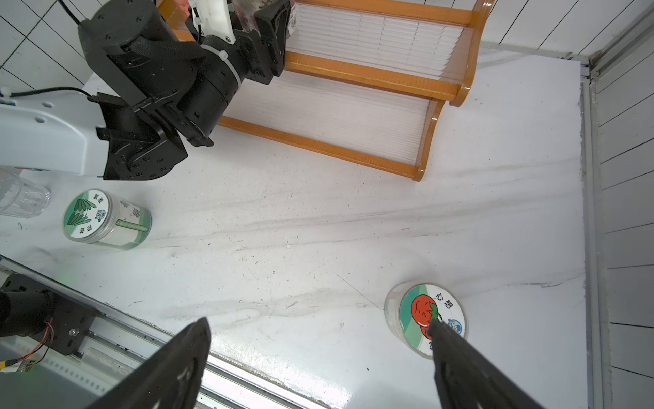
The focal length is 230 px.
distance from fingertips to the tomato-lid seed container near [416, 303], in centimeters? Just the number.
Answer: 23.4
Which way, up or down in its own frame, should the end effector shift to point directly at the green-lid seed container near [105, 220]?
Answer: down
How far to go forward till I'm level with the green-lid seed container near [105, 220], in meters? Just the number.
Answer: 0.247
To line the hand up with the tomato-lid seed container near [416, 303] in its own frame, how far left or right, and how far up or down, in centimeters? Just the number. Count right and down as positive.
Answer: 12.1, 14.1
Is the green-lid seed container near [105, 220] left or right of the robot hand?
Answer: left
